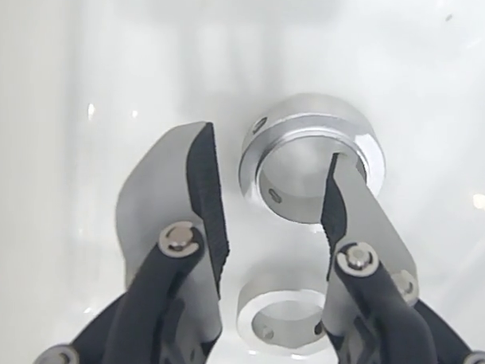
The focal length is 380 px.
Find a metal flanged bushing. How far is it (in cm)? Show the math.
Position in the image: (290, 146)
Edges: (242, 191), (371, 126)
Apparent span = √((371 − 242)² + (191 − 126)²) = 144 px
Actual span ≈ 4.8 cm
Depth = focal length × actual span / apparent span = 380 × 4.8 / 144 = 12.7 cm
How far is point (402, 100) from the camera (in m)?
0.127
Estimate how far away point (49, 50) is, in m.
0.118
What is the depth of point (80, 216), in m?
0.153
